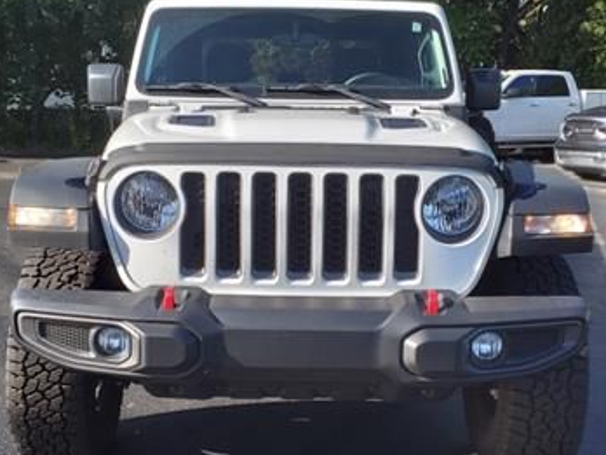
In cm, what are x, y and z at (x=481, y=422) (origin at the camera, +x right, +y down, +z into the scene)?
(72, 79, 414)

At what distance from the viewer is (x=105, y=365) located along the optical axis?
328cm

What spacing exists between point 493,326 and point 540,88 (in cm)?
1764

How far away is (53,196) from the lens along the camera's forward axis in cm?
354

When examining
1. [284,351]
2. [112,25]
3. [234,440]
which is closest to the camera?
[284,351]

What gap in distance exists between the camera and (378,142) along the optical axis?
3.49 meters

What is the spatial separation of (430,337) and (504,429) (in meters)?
0.83

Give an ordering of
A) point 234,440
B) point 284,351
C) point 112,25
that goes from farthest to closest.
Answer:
point 112,25 → point 234,440 → point 284,351

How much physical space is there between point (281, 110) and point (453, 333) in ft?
4.71

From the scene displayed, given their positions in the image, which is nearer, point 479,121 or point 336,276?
point 336,276

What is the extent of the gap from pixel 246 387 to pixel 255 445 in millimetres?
1141

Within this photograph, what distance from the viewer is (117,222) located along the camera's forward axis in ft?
11.4

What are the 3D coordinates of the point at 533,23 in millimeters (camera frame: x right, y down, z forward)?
(5851, -5171, 26106)

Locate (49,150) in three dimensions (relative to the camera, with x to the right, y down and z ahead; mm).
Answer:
(-5622, -1699, 22470)

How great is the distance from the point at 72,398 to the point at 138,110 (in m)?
1.49

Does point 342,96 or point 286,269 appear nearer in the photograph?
point 286,269

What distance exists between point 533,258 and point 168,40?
215cm

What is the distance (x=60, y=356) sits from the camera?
10.9 feet

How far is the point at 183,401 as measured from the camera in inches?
197

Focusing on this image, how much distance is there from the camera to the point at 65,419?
3762 mm

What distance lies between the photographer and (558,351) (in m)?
3.36

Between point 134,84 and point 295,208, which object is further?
point 134,84

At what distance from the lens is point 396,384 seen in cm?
326
